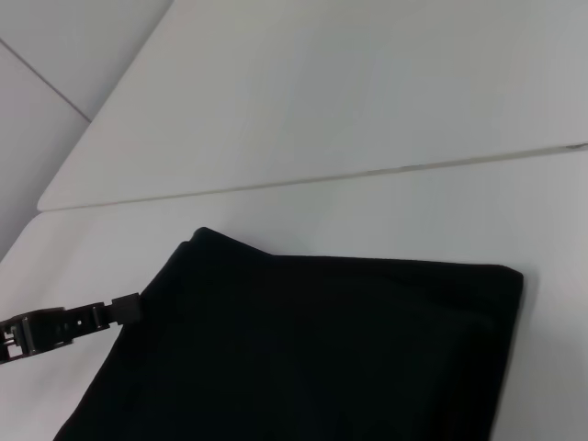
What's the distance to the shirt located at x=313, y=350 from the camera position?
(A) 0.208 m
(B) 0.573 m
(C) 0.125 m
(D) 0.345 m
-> (D) 0.345 m
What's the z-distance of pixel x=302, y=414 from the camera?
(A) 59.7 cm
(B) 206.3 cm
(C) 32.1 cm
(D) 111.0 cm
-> (C) 32.1 cm
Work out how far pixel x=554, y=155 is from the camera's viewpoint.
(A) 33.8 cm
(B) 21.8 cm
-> (A) 33.8 cm
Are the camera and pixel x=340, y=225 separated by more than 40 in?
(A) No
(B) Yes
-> (A) No
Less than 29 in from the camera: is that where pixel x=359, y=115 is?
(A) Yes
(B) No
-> (A) Yes
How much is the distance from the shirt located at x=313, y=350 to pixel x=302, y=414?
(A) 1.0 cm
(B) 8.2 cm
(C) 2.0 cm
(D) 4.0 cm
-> (D) 4.0 cm
